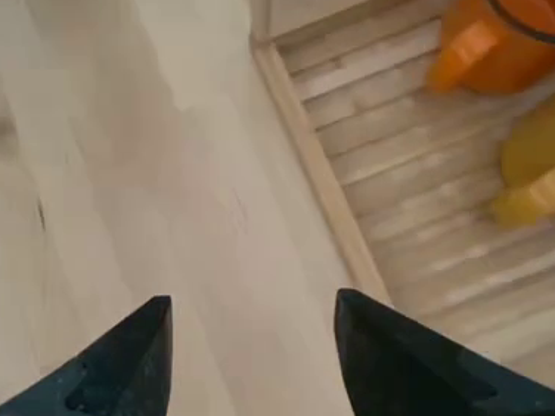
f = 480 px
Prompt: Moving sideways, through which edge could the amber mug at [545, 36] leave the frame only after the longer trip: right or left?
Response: left

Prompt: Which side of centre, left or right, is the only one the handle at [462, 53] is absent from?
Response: left

